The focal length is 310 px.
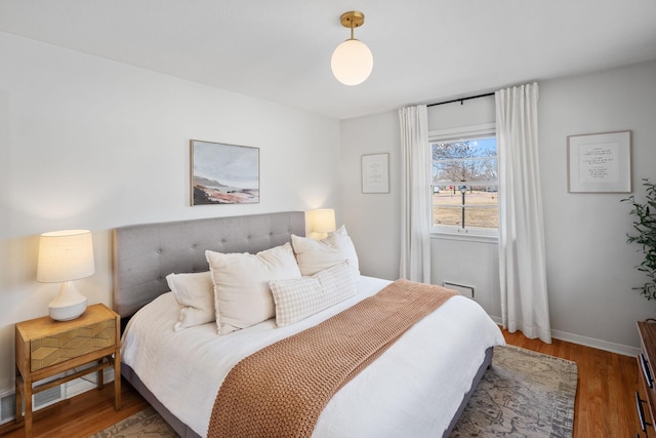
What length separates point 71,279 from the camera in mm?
1893

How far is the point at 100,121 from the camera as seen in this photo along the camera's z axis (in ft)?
7.36

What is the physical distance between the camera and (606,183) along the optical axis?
2.66 m

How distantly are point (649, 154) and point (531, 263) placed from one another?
48.2 inches

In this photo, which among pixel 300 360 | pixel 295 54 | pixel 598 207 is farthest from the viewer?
pixel 598 207

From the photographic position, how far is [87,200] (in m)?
2.20

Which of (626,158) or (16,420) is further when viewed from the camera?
(626,158)

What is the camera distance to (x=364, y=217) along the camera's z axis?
165 inches

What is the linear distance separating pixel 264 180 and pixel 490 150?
7.94 feet

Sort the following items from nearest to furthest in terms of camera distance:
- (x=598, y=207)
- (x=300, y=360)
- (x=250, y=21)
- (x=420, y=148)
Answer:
(x=300, y=360) → (x=250, y=21) → (x=598, y=207) → (x=420, y=148)

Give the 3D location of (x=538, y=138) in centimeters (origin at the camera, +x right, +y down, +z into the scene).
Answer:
(197, -75, 293)

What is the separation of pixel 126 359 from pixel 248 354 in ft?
3.58

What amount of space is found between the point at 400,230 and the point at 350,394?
274 cm

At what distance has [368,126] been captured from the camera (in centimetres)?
408

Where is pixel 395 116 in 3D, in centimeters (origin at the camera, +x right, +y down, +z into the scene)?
(82, -126, 384)

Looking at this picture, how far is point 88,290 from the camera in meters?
2.22

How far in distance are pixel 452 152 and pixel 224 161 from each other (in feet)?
8.12

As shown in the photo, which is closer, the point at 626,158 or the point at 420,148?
the point at 626,158

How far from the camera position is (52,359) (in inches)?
70.5

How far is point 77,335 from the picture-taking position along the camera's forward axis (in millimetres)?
1868

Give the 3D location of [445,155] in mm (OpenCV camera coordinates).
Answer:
(1356, -735, 3619)

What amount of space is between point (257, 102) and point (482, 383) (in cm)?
321

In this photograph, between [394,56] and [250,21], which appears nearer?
[250,21]
